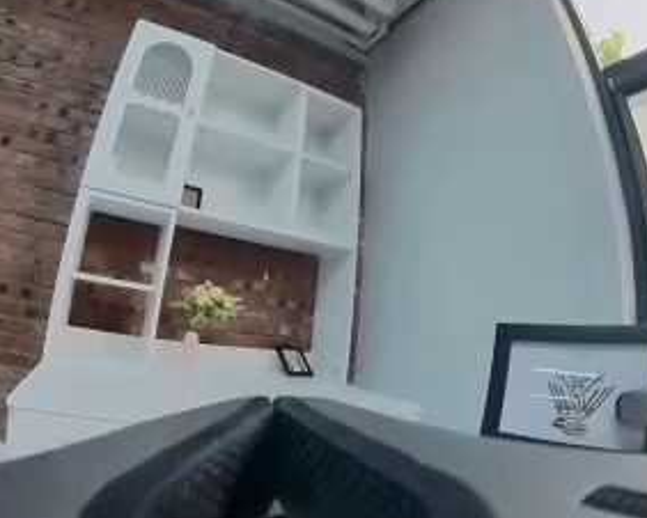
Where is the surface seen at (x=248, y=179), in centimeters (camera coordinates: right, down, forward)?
(-30.5, -32.7, 137.4)

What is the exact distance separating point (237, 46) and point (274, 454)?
5.973 feet

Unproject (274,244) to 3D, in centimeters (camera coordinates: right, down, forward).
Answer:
(-19.3, -5.7, 134.6)

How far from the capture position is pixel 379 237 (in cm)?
174.1

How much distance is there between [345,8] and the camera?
1.52 meters

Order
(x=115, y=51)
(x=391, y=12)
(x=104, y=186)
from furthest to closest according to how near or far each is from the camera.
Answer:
(x=391, y=12), (x=115, y=51), (x=104, y=186)

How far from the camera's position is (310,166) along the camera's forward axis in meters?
1.34

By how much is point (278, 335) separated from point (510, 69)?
148.1 cm

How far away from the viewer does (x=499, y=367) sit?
299mm

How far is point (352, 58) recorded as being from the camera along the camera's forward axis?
1.96 metres

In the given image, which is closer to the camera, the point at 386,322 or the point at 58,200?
the point at 58,200

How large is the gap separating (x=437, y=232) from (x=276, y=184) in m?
0.71

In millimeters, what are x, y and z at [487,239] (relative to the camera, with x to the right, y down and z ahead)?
(623, -65, 1279)

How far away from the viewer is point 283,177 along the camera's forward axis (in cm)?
128.5

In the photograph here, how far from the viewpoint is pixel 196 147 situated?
121.2cm

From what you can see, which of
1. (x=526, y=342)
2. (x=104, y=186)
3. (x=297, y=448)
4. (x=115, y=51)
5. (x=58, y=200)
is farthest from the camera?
(x=115, y=51)

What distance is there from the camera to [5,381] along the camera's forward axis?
0.85 m

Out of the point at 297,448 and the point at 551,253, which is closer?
the point at 297,448

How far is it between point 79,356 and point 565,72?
6.165ft

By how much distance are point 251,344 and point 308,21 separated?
175.9 cm

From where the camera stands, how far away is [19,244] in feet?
3.00

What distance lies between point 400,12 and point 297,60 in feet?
2.28

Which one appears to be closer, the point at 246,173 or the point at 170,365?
the point at 170,365
